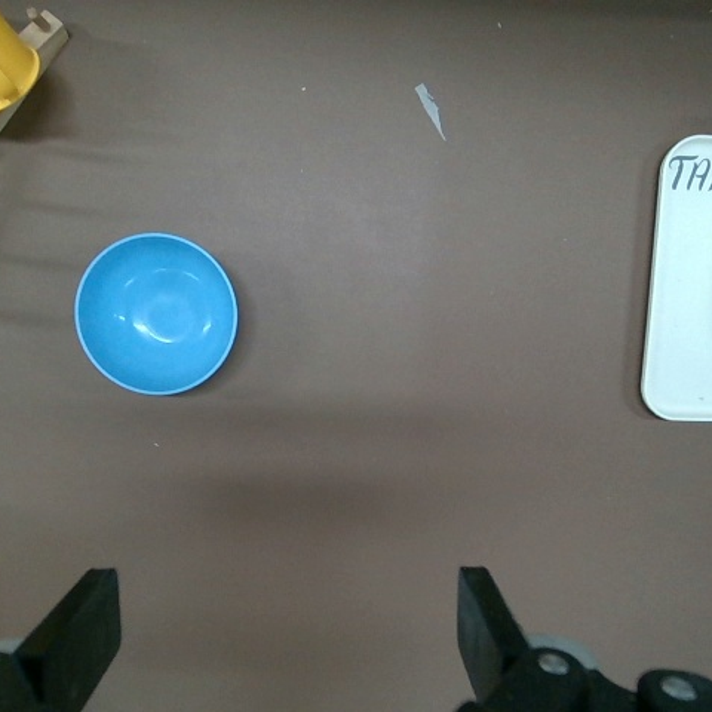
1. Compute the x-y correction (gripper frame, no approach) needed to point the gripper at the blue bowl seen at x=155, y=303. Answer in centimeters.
Move the gripper 14.5 centimeters to the left and 8.4 centimeters up.
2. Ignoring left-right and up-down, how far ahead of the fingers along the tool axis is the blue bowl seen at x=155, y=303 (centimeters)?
Something like 36.1 centimeters.
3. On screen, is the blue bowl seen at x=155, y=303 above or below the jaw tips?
The blue bowl seen at x=155, y=303 appears above the jaw tips in the image.
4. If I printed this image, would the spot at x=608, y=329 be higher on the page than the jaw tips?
Yes.
